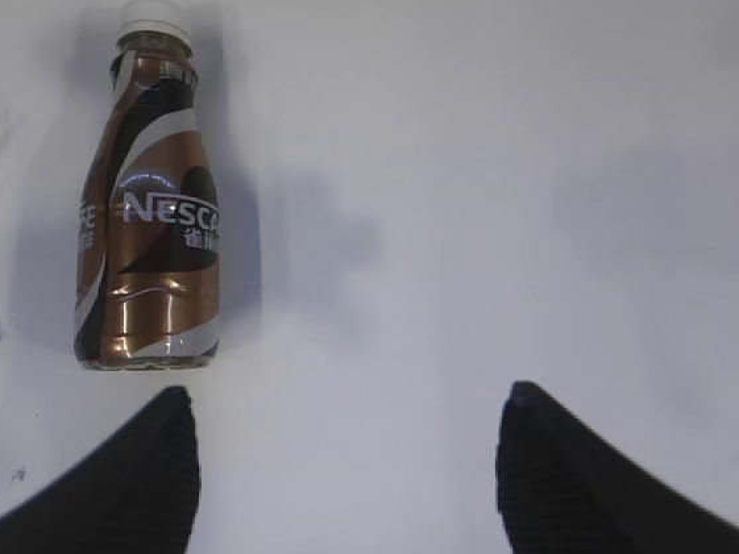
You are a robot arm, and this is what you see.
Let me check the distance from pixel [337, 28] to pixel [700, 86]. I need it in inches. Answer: Around 7.8 inches.
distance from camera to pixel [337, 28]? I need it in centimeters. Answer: About 33.3 centimeters.
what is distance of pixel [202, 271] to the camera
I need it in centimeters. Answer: Around 26.5 centimeters.
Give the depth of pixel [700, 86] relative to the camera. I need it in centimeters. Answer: That's 35.7 centimeters.
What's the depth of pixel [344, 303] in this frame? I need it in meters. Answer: That's 0.319 meters.
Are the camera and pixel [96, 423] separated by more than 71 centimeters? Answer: no
